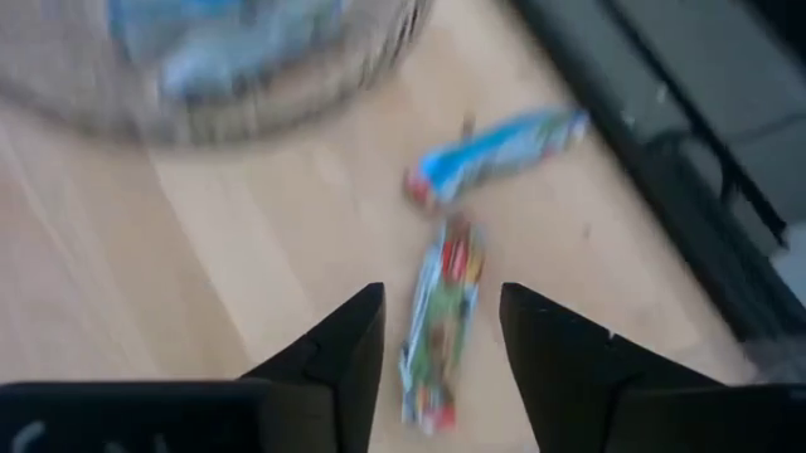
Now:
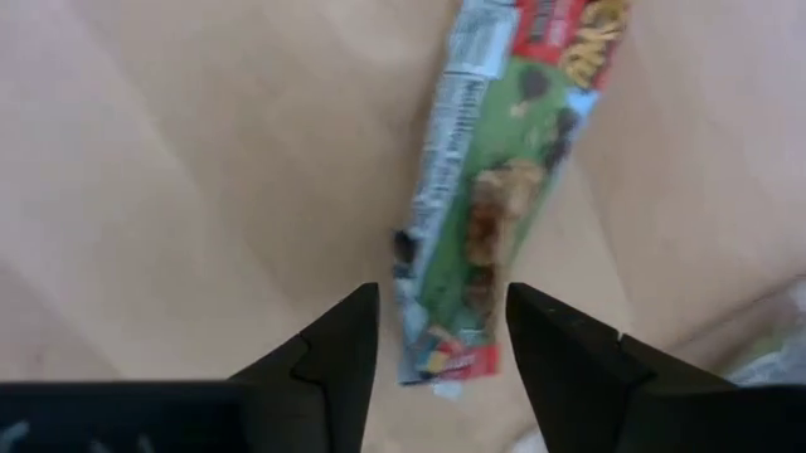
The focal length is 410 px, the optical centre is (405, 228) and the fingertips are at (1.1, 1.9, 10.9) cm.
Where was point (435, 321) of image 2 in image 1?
[417, 384]
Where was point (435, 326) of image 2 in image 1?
[417, 387]
